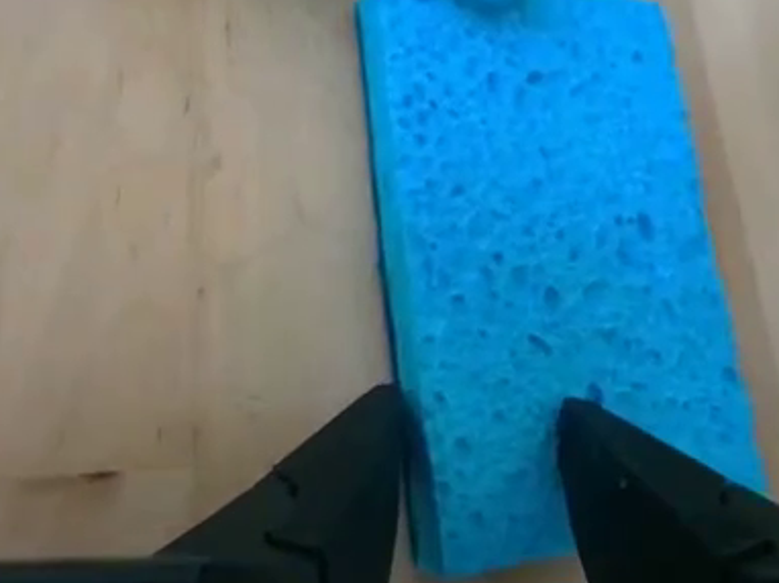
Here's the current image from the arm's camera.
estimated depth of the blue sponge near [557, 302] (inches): 4
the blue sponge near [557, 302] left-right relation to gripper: right
